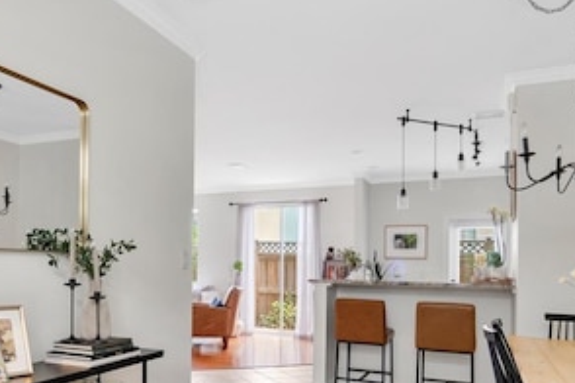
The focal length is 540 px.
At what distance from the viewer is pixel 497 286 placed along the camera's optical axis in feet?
16.1

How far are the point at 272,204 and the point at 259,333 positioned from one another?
7.67 feet

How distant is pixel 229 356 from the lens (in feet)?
23.4

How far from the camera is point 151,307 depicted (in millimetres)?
3121

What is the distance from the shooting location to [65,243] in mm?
2418

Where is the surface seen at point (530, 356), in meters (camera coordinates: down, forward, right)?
(0.88, 2.96, 1.25)

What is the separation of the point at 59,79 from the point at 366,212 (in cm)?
749

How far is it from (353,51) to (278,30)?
673mm

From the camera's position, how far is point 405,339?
5301mm

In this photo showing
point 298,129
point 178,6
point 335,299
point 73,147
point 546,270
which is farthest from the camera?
point 298,129

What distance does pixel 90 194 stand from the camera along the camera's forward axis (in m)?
2.65

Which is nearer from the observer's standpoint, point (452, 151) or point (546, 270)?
point (546, 270)

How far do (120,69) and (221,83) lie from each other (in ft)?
5.78

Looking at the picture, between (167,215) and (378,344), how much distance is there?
2650 millimetres

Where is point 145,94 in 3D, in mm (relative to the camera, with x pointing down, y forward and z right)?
(-568, 3253, -867)

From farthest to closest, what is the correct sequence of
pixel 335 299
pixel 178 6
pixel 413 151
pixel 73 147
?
pixel 413 151, pixel 335 299, pixel 178 6, pixel 73 147

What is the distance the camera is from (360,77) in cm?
473

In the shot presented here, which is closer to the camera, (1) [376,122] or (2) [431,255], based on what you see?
(1) [376,122]

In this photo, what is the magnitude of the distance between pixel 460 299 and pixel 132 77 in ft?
11.7

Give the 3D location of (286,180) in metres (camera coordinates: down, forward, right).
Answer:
(-0.14, 9.59, -0.08)

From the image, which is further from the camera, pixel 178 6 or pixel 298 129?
pixel 298 129

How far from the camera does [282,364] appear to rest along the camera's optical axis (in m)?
6.69

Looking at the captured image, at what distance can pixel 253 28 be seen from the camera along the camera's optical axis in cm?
371
